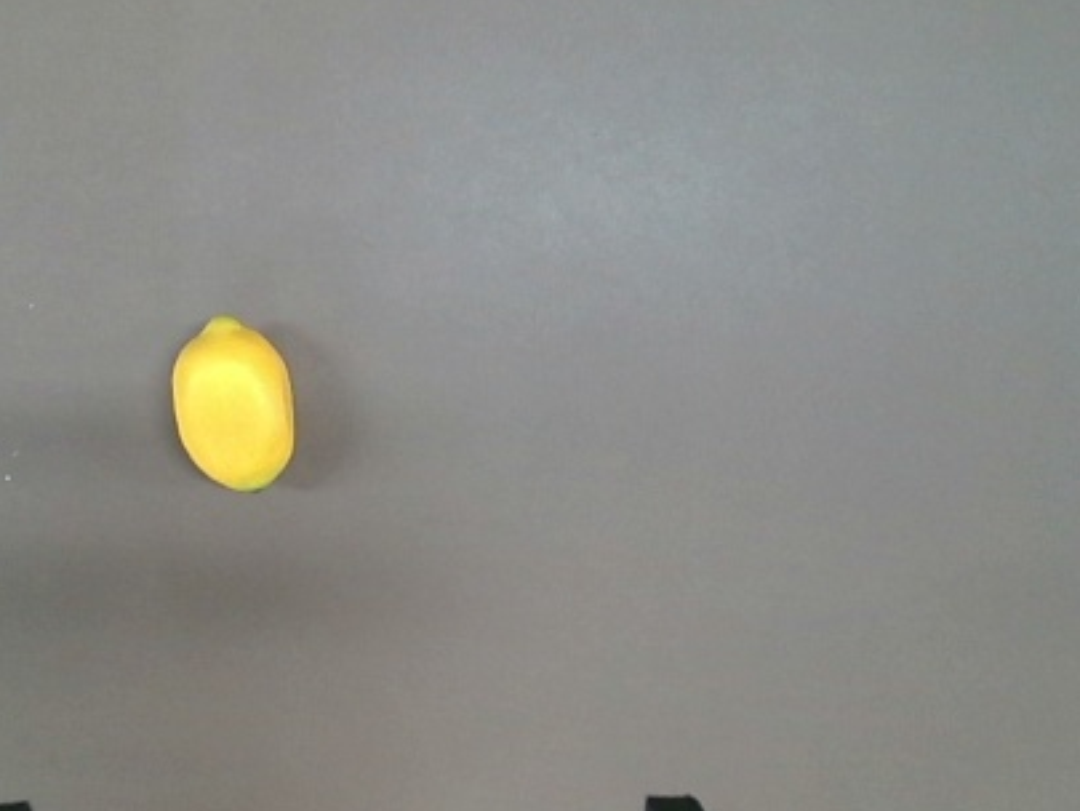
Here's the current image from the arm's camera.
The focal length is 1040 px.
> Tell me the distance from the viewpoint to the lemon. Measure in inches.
approx. 20.3 inches
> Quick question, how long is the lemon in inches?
approx. 3.5 inches
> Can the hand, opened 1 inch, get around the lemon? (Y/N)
N
